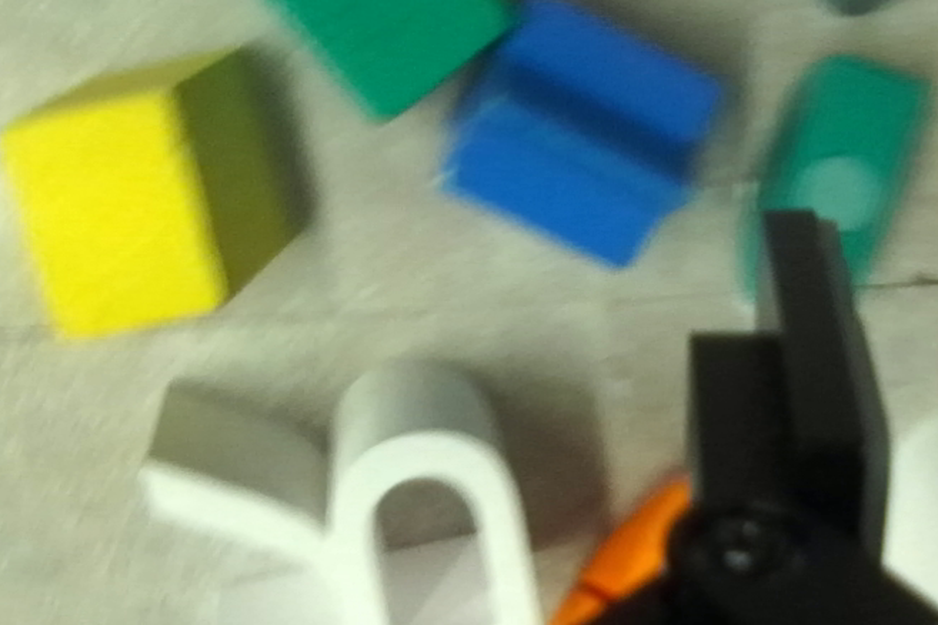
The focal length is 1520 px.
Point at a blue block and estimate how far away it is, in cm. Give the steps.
Position in the image: (583, 123)
Edge pixels: (476, 81), (689, 188)
Apparent size = sqrt((689 - 476)^2 + (188 - 81)^2) = 238 px
Actual size ≈ 4.3 cm
Depth = focal length * actual size / apparent size = 1520 * 4.3 / 238 = 27.5 cm
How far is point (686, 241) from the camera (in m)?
0.321
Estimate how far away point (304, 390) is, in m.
0.314
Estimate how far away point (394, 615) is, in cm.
30.0
